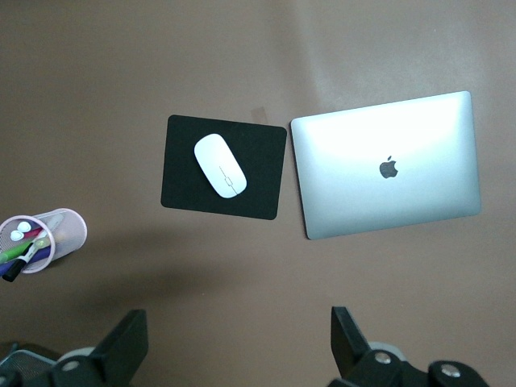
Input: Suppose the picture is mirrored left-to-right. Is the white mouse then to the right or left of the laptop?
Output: right
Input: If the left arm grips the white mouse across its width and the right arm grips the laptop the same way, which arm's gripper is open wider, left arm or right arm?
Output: right arm
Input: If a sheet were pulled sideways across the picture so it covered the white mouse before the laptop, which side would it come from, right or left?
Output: left
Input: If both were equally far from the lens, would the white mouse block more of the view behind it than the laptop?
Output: no
